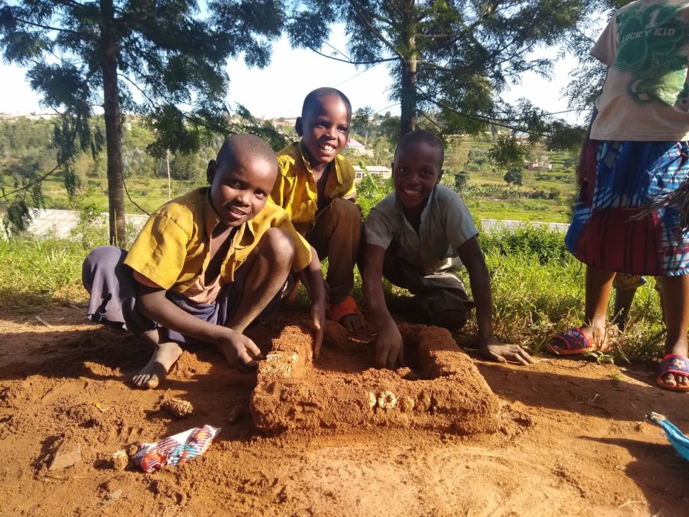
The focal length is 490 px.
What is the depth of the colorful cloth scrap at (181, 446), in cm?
154.8
